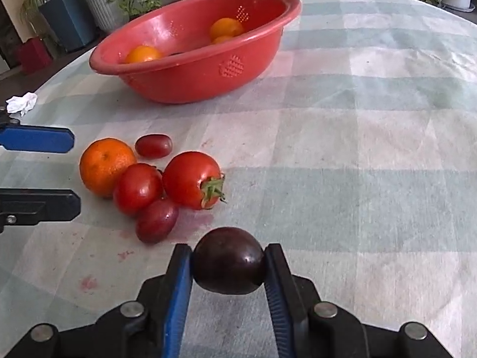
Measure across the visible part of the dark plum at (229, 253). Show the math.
Real span ≈ 2.7 cm
Edges: (229, 227), (229, 295)
Apparent span = 295 − 227 = 68 px
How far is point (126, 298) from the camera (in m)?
0.145
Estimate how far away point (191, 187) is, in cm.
15.8
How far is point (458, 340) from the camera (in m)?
0.087
